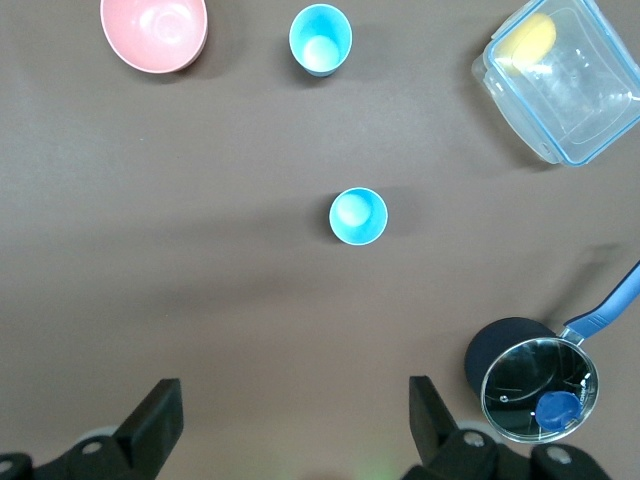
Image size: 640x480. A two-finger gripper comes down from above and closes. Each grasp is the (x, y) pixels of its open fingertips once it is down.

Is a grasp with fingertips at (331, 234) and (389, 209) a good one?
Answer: Yes

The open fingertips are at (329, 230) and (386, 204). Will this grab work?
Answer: Yes

